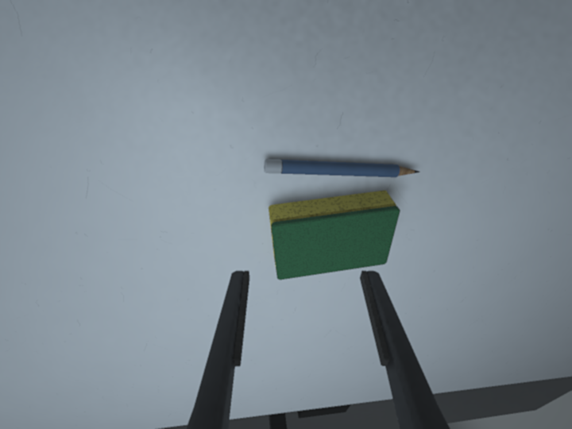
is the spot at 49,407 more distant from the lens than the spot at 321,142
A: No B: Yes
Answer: B
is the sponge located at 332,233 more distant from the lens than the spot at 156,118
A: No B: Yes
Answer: B
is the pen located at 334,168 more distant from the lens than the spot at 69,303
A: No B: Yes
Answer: A
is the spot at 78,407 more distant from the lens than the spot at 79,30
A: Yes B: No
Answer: A
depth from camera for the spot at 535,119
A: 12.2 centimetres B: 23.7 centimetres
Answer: B
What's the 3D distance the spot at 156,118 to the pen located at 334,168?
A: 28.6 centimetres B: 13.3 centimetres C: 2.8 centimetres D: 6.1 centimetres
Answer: B
